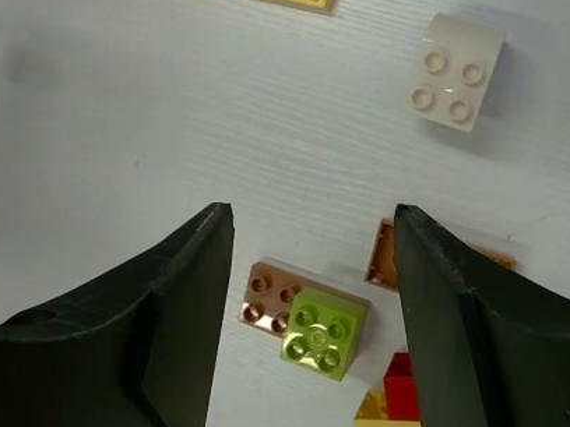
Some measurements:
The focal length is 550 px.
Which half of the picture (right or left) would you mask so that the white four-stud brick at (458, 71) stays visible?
left
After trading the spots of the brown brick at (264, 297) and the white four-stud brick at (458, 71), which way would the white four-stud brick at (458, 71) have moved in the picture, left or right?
left
